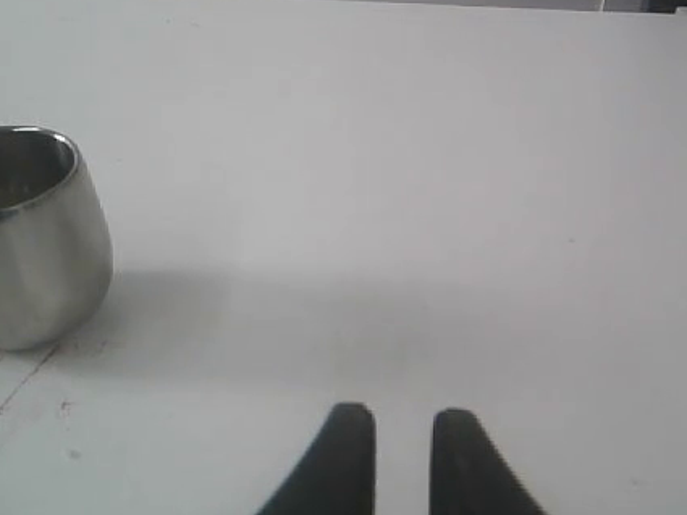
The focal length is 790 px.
Question: Q: distance between the surface at <442, 226> and the surface at <650, 422> (m)? Just the number.
Answer: 0.164

Question: What distance is the surface at <105, 486> from the camera at (m)? Just the number.
Answer: 0.317

Question: Is the surface at <282, 506> nearer to the camera than the surface at <472, 338>, or the other way round?
Answer: surface at <282, 506>

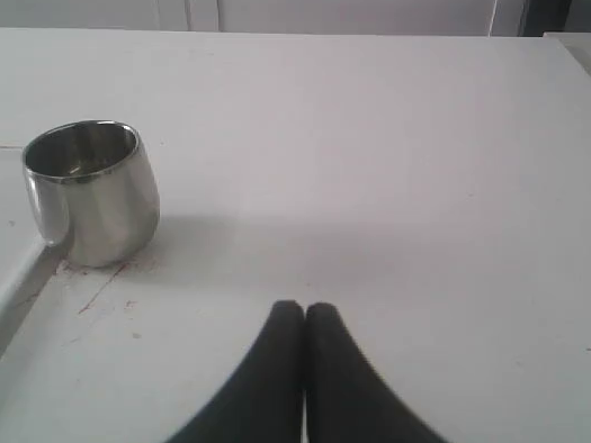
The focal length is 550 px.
Question: Q: distance between the surface at <12, 60> and the surface at <288, 53> (m)? Just the number.
Answer: 0.336

Question: What distance is the surface at <224, 244> from the camera at (m)? Just the number.
Answer: 0.404

Question: Is the surface at <37, 381> nearer to the camera than the surface at <519, 99>, or the other way round?
Answer: surface at <37, 381>

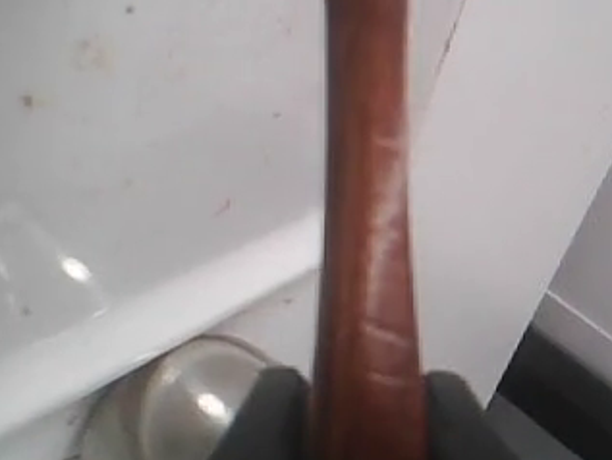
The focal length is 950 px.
Question: Q: distance between the surface at <306, 68> and the surface at <450, 356> (m)? Just the number.
Answer: 0.307

Question: What distance is the surface at <271, 356> from the camera at (m)? Just the number.
Answer: 0.381

Question: Is the surface at <531, 49> nearer to the camera than the surface at <306, 68>, or the other way round?
Answer: surface at <306, 68>

